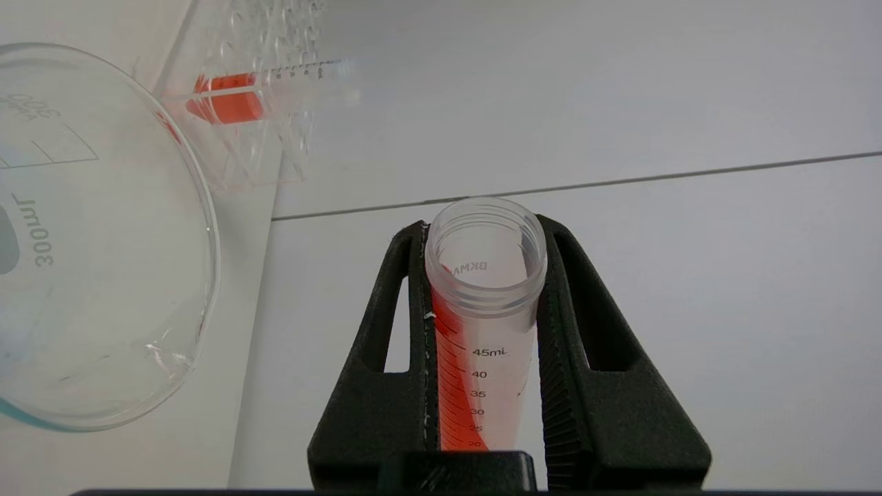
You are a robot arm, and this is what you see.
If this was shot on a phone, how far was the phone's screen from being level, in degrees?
88
